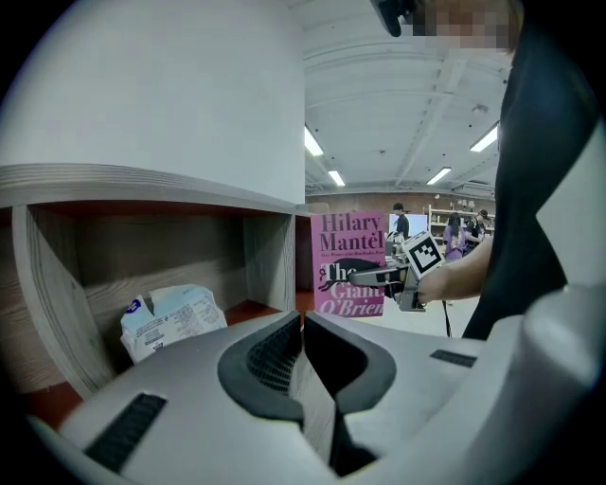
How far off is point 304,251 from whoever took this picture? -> Close to 0.535 m.
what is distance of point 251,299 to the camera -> Around 0.331 m.
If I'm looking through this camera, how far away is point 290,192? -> I'd estimate 0.509 m.
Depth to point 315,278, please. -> I'd estimate 0.321 m.
